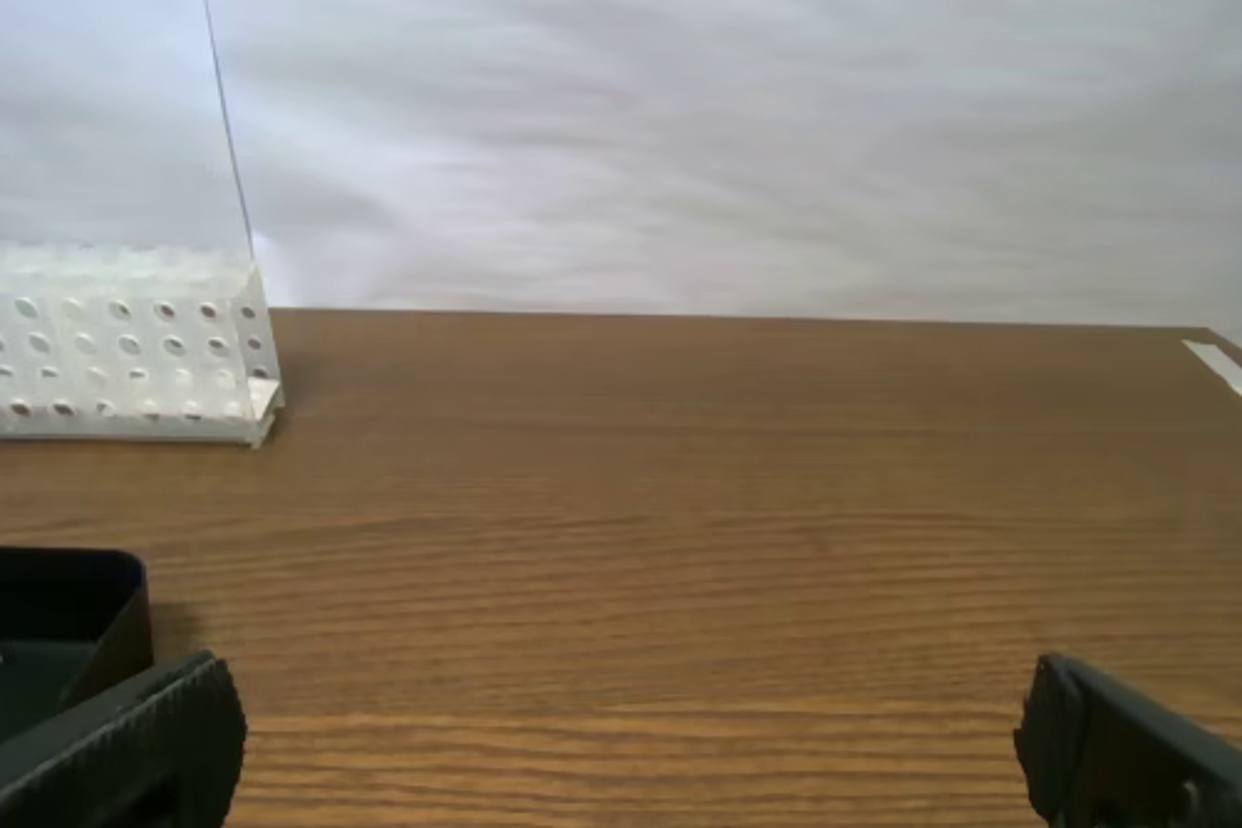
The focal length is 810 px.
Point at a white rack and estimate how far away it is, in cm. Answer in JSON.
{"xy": [45, 338], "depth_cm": 41.5}
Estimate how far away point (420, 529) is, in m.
0.401
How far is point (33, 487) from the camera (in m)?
0.411
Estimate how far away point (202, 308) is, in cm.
41.3
